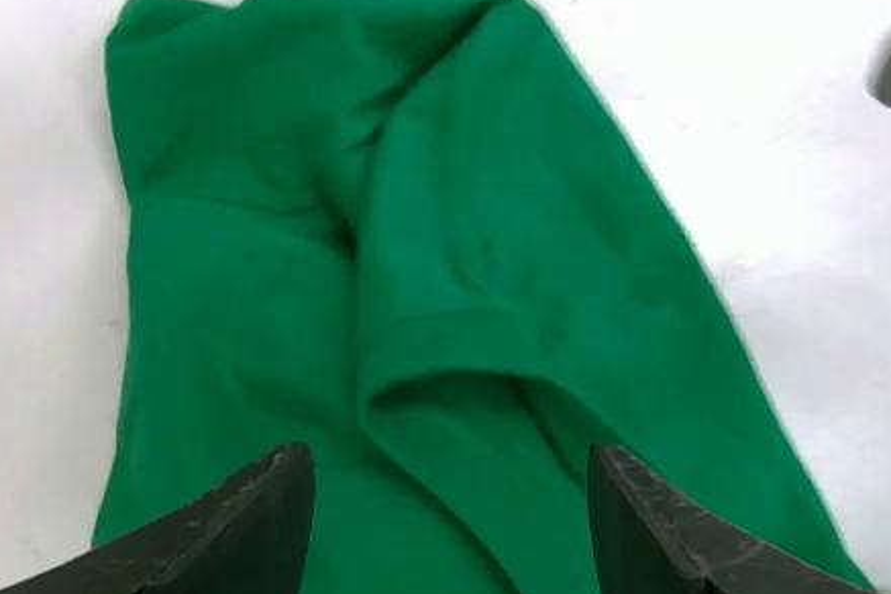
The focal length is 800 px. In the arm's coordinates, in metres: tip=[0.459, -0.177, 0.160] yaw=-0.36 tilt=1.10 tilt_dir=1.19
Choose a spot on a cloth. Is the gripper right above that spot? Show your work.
Cloth: pixel (410, 260)
Where the gripper would land: (443, 488)
Error right in the image ≈ -0.010 m
Error up in the image ≈ 0.064 m
Image right, in the arm's axes = (cos(yaw), sin(yaw)) = (cos(-0.36), sin(-0.36)) = (0.936, -0.352)
Image up, in the arm's axes = (-sin(yaw), cos(yaw)) = (0.352, 0.936)
Move = error right × image right + error up × image up = -0.010 × (0.936, -0.352) + 0.064 × (0.352, 0.936) = (0.013, 0.063) m
Target = tip + move = (0.459, -0.177) + (0.013, 0.063) = (0.472, -0.114) m
Length of the move = √(0.013² + 0.063²) = 0.064 m
Lined up (within 0.02 m)? 0.064 ≥ 0.02, so no
